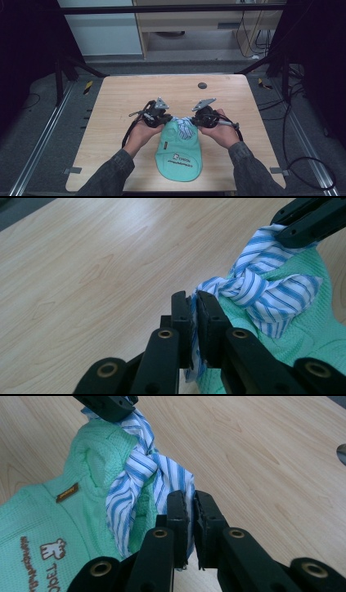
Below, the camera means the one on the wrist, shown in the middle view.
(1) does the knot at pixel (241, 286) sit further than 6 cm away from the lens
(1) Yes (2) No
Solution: (1) Yes
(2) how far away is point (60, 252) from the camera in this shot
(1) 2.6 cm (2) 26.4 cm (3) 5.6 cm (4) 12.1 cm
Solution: (2) 26.4 cm
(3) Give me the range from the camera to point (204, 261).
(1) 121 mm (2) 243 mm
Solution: (2) 243 mm
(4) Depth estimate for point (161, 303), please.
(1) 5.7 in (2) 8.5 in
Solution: (2) 8.5 in
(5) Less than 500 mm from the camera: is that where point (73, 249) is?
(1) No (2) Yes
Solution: (2) Yes
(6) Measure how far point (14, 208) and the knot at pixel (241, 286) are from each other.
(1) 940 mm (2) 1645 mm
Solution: (2) 1645 mm
